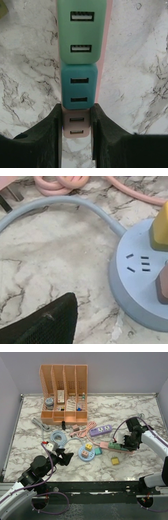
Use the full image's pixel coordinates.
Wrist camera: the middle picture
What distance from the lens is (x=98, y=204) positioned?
0.354 m

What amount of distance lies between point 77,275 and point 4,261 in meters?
0.062

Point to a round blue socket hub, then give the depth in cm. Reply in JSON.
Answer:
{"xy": [132, 266], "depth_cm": 29.0}

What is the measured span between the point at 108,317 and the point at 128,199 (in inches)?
5.50

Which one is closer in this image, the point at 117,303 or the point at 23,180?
the point at 117,303

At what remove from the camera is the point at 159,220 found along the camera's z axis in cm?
28.1

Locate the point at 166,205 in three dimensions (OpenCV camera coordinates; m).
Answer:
(0.070, -0.047, 0.273)

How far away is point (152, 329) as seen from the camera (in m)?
0.293

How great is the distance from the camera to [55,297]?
29.7 centimetres

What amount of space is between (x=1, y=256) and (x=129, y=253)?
0.111 m

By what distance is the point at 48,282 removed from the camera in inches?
11.93

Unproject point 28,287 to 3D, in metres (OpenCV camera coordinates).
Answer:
(-0.045, 0.023, 0.299)

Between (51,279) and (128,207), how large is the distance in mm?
120

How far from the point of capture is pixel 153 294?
27.9 cm

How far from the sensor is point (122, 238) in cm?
30.3

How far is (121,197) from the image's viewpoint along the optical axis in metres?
0.364
